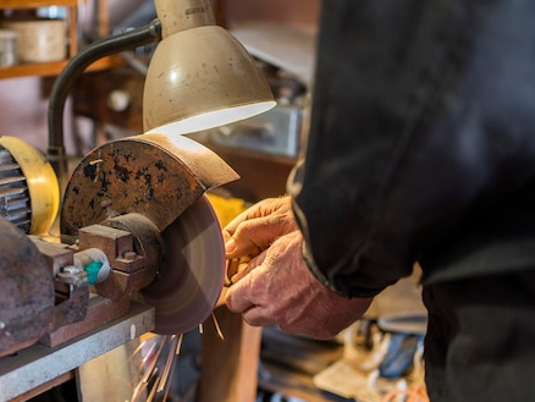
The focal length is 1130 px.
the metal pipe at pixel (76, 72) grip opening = 0.02 meters
